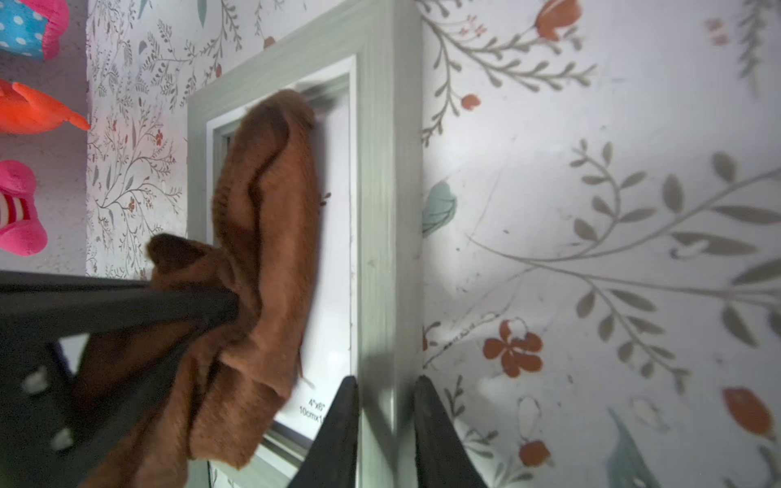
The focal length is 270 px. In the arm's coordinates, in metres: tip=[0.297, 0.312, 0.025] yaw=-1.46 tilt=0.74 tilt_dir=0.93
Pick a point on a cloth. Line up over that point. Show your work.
Cloth: pixel (232, 388)
Where the gripper would land: (387, 395)
Gap right in the image ≈ -0.066 m
Gap up in the image ≈ -0.008 m (as if seen from straight overhead; perspective puts the point's pixel above the landing spot)
Image right, in the arm's axes = (cos(yaw), sin(yaw)) = (cos(-1.46), sin(-1.46)) = (0.111, -0.994)
Image up, in the arm's axes = (-sin(yaw), cos(yaw)) = (0.994, 0.111)
Move = gap right × image right + gap up × image up = -0.066 × (0.111, -0.994) + (-0.008) × (0.994, 0.111) = (-0.015, 0.065) m
New position = tip + move = (0.297, 0.312) + (-0.015, 0.065) = (0.282, 0.377) m
Length of the move = √((-0.015)² + 0.065²) = 0.067 m
Lined up before the move (within 0.02 m)? 0.067 ≥ 0.02, so no
